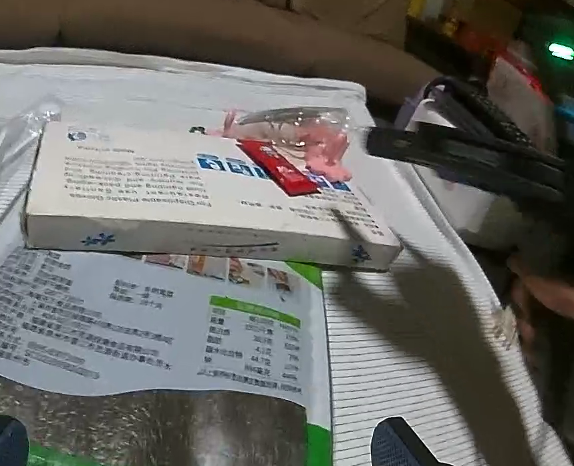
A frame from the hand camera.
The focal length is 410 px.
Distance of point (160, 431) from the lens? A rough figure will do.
Approximately 0.16 m.
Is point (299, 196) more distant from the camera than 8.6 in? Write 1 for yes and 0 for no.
1
